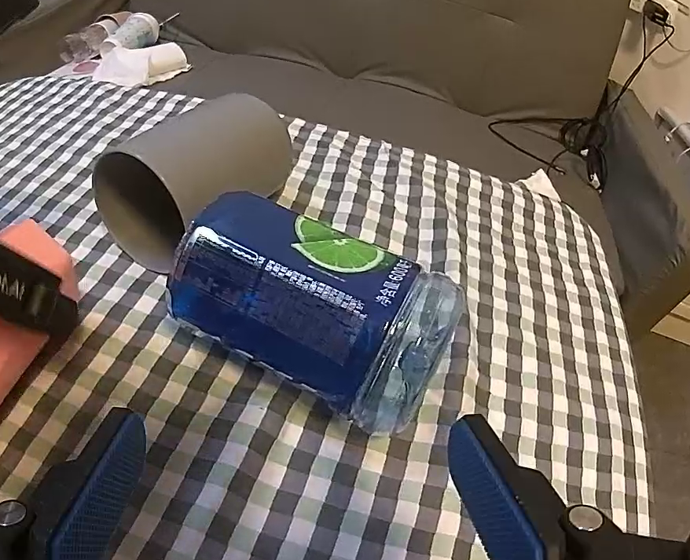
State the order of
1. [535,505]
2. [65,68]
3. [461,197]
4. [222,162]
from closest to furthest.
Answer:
[535,505] → [222,162] → [461,197] → [65,68]

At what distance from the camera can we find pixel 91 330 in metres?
0.212

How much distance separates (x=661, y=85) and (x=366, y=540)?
1.313 meters

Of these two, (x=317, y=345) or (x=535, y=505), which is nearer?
(x=535, y=505)

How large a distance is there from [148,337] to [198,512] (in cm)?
9.1

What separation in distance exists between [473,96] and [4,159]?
95.3 cm

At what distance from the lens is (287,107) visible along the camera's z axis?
2.834ft

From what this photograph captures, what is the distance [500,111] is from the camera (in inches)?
39.70

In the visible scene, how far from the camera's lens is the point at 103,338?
209 mm

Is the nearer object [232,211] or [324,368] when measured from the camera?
[324,368]

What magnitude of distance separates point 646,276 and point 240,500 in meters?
0.749

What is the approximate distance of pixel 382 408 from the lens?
0.571ft

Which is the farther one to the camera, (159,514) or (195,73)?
(195,73)

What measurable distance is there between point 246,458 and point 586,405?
0.602ft

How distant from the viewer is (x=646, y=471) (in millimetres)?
214

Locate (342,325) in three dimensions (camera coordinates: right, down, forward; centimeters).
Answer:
(-0.1, 1.6, 16.9)

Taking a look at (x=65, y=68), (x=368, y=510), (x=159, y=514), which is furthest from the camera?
(x=65, y=68)

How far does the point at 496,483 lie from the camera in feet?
0.292

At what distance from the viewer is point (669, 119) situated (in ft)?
3.283

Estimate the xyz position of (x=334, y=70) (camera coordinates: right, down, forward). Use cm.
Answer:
(-1.7, -47.7, 103.3)

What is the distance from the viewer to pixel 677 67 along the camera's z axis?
3.107ft

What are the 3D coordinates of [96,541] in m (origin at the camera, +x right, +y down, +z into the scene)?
(-0.046, 0.050, 0.073)

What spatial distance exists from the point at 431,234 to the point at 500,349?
0.091 m
